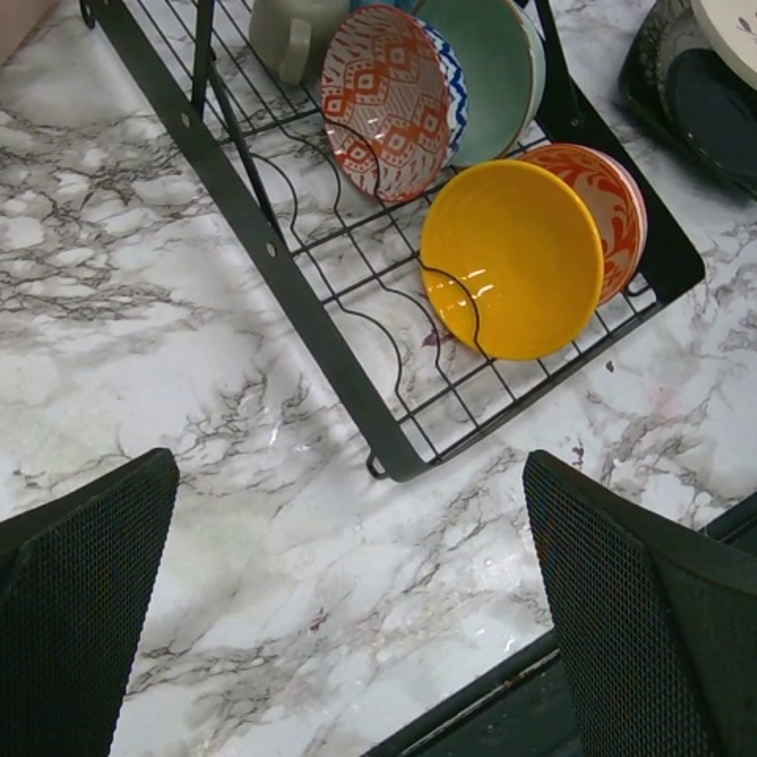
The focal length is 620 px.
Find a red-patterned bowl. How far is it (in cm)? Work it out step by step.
Location: (590, 172)
Edges: (563, 144), (633, 274)
Apparent span = sqrt((633 - 563)**2 + (274 - 144)**2) = 148 px
Actual span ~ 9.4 cm
Depth = focal length * actual span / apparent span = 620 * 9.4 / 148 = 39.4 cm
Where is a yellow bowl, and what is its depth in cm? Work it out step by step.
Location: (510, 232)
Edges: (511, 161), (511, 358)
Apparent span = 358 - 161 = 197 px
Actual span ~ 12.3 cm
Depth = focal length * actual span / apparent span = 620 * 12.3 / 197 = 38.7 cm
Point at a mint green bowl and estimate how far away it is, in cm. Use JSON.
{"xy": [486, 32], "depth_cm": 40.0}
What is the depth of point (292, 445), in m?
0.382
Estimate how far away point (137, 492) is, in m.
0.125
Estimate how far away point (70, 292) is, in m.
0.367
